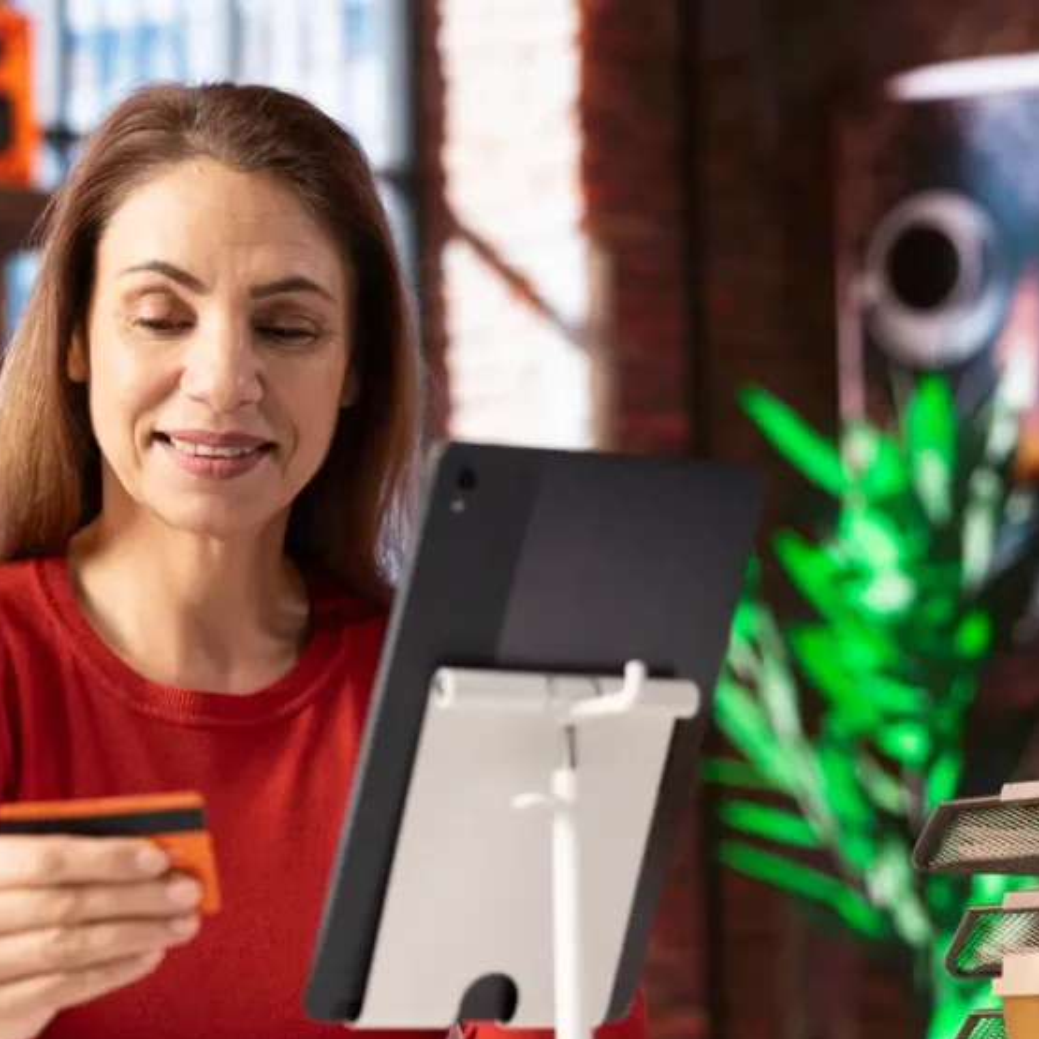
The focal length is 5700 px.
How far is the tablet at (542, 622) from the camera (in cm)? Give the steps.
Edges: (586, 452), (443, 1030)
True size ≈ 22.9 cm
Apparent size = √((586 - 443)² + (1030 - 452)²) = 595 px
Depth = focal length · true size / apparent size = 5700 · 22.9 / 595 = 219.4 cm
